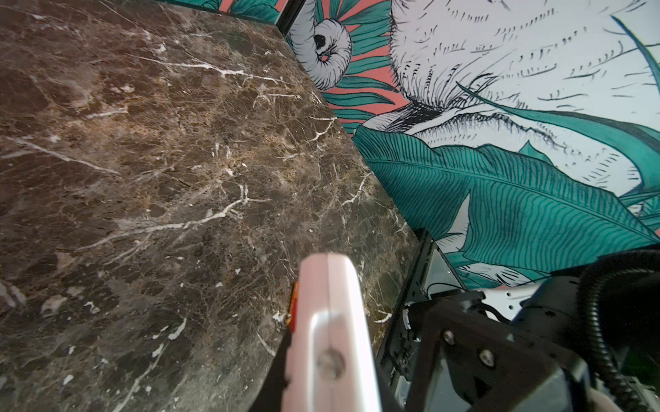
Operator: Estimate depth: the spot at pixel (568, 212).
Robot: approx. 0.525 m
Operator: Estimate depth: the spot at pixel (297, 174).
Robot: approx. 0.460 m
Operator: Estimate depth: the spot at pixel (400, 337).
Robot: approx. 0.440 m
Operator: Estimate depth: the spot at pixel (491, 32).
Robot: approx. 0.482 m
